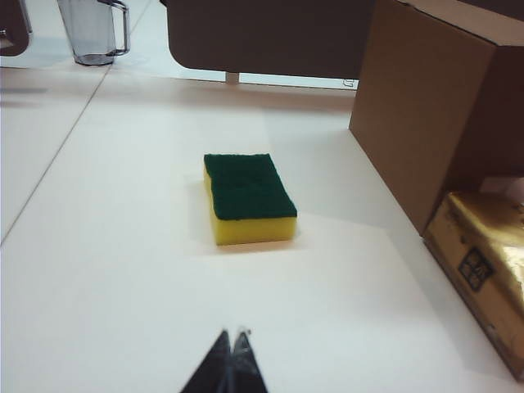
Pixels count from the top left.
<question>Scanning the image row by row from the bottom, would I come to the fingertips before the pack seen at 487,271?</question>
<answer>yes</answer>
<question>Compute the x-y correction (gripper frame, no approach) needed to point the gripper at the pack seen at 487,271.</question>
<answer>16.3 cm to the right, then 9.5 cm down</answer>
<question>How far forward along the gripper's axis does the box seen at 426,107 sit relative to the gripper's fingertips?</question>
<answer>27.3 cm</answer>
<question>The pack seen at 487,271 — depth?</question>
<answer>26.5 cm</answer>
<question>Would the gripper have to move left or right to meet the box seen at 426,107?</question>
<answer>right</answer>
